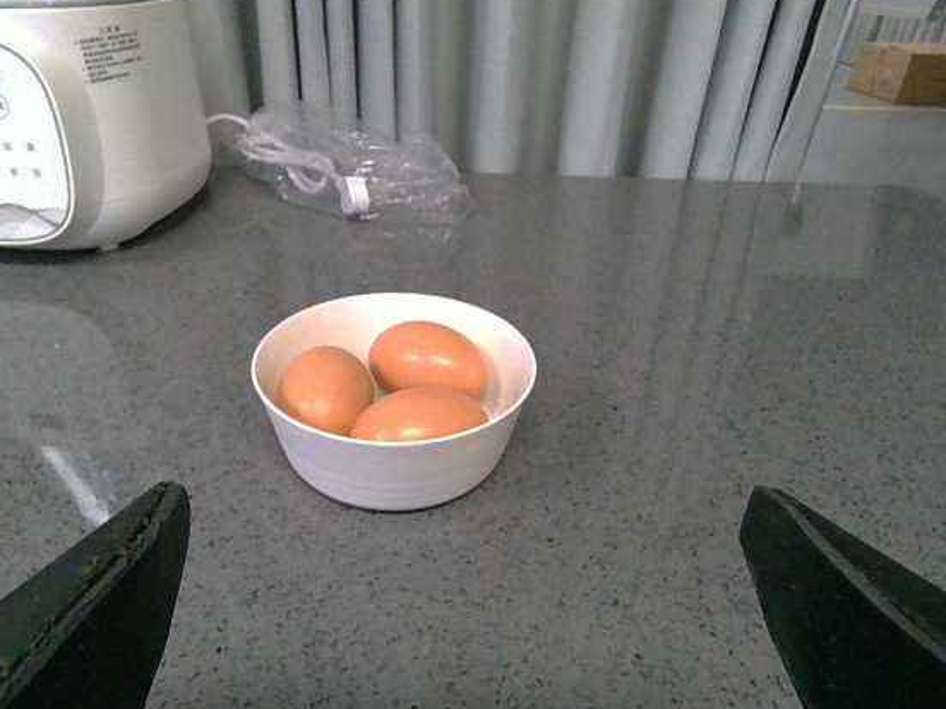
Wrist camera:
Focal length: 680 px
The lateral offset of the white appliance at pixel (5, 88) from the gripper fingertips is 25 cm left.
Moving straight along its axis, the tool tip reaches the level of the white appliance at pixel (5, 88) after 36 cm.
Depth-wise, along the approach, the white bowl at pixel (398, 466) lies in front of the fingers by 12 cm.
